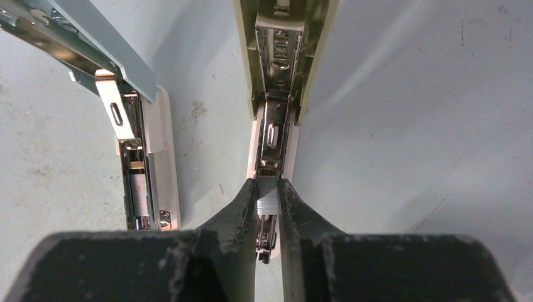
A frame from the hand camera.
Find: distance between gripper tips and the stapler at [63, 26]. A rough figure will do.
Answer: Distance is 11 centimetres.
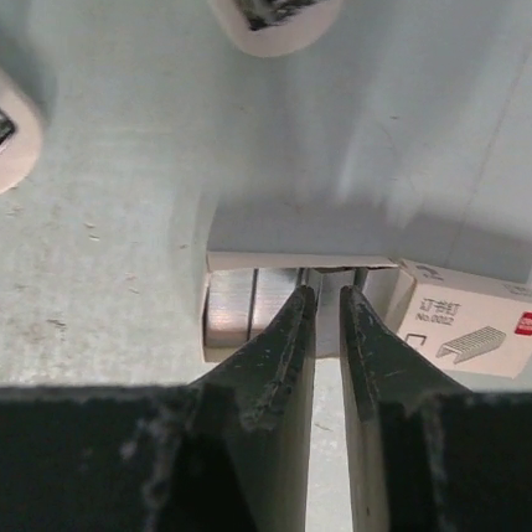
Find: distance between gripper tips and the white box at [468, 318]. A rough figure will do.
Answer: Distance is 5 centimetres.
